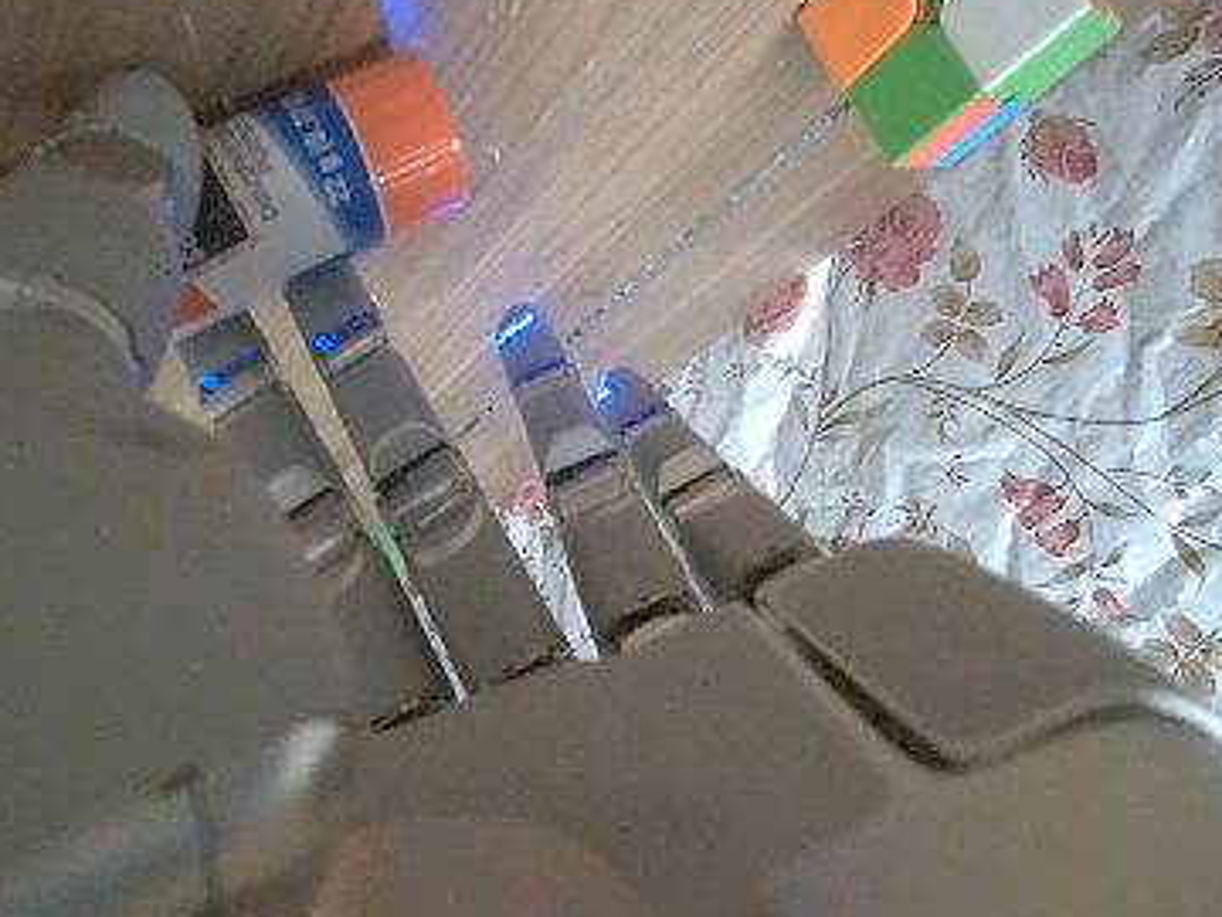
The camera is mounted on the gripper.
Query: Estimate the distance that separates the orange cap seen at <388, 93> and the glue stick seen at <337, 168>.
Result: 1.5 cm
Query: Ignore everything else; how wide is the orange cap seen at <388, 93>?
Result: 1.6 cm
Query: Could you estimate how far the orange cap seen at <388, 93> is from the camera?
Result: 12.9 cm
